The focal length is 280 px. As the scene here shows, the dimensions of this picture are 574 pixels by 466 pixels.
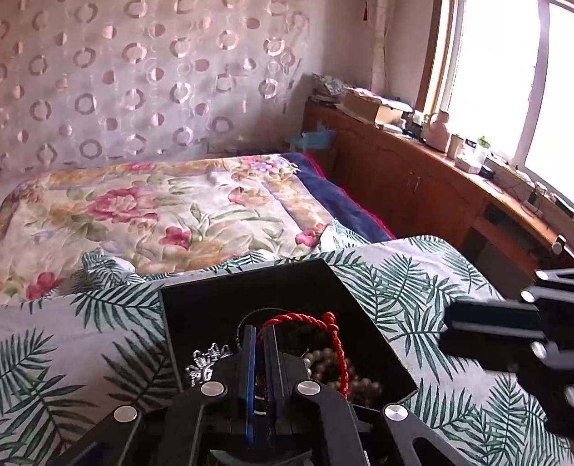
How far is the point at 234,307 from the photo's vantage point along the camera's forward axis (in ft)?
0.659

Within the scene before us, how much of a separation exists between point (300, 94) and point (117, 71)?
133.7cm

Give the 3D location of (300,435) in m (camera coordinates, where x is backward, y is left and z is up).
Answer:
(-0.062, -0.005, -0.055)

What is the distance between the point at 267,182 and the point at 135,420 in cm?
113.6

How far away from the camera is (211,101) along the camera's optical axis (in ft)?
5.709

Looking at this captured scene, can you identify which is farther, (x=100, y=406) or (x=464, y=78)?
(x=464, y=78)

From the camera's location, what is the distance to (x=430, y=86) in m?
1.542

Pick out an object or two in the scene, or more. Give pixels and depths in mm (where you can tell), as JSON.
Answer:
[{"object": "red cord", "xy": [299, 317]}, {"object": "black box", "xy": [214, 291], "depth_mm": 185}]

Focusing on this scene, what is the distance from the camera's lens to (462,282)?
0.330 meters

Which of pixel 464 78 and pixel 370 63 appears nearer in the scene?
pixel 464 78

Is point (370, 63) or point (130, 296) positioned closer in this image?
point (130, 296)

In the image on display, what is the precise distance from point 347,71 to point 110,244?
2159 millimetres

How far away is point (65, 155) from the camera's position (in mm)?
1390

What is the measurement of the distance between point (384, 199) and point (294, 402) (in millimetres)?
1616

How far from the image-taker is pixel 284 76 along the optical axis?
1.832m

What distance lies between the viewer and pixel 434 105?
5.339 ft

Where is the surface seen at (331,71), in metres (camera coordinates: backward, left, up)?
(-1.983, -0.388, 1.314)

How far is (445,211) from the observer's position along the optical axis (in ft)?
4.009
